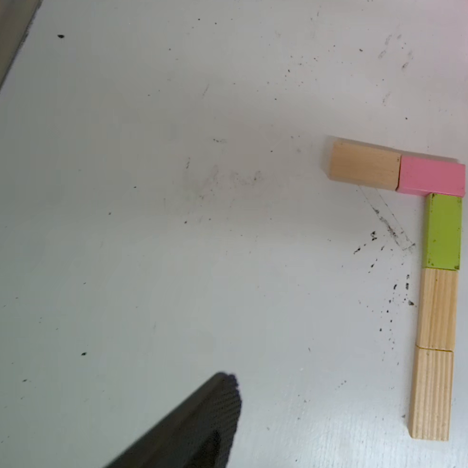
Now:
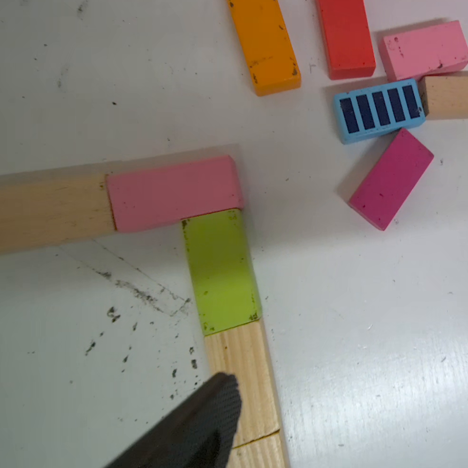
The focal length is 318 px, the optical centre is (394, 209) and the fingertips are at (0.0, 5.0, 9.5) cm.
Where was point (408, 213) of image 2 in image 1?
out of view
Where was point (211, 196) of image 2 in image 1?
[451, 185]
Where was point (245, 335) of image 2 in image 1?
[449, 277]
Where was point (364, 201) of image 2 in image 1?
out of view
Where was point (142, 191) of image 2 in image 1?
[416, 170]
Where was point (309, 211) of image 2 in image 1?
out of view
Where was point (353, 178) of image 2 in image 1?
out of view
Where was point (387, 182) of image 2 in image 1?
out of view
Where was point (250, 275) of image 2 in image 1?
[460, 241]
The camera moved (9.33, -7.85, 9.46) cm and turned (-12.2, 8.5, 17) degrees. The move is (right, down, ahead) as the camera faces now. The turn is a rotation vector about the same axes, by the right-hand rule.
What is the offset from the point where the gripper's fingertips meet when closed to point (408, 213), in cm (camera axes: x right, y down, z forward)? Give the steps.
Same point in image 1: out of view, so can't triangulate
Estimated depth ≈ 22.0 cm
Right of the camera = (x - centre x) × depth / focal length = (408 - 394) × 22.0 / 318 = 1.0 cm
Down from the camera = (y - centre y) × depth / focal length = (213 - 209) × 22.0 / 318 = 0.3 cm
Offset = (right, down, depth) - fingertips = (1.0, 0.3, 22.0) - (0.0, 5.0, 9.5) = (1.0, -4.7, 12.5) cm
Between the fingers? no
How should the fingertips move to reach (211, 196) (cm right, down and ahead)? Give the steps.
Same point in image 1: (451, 185)
Lens distortion: small
With the camera's turn undone = (451, 185) rotated by (12.2, -8.5, -17) degrees = (385, 107)
Disparity in x = 385 - 211 = 174 px
Pixels from centre = 385 - 394 = -9 px
Depth = (focal length × move right - pixels from centre × move ahead) / disparity = (318 × 9.33 - (-9) × 9.46) / 174 = (2966.94 - (-85.14)) / 174 = 3052.08 / 174 = 17.5 cm
Right of the camera = (x - centre x) × depth / focal length = (211 - 394) × 17.5 / 318 = -10.1 cm
Down from the camera = (y - centre y) × depth / focal length = (196 - 209) × 17.5 / 318 = -0.7 cm
Offset = (right, down, depth) - fingertips = (-10.1, -0.7, 17.5) - (0.0, 5.0, 9.5) = (-10.1, -5.7, 8.0) cm
Between the fingers? no
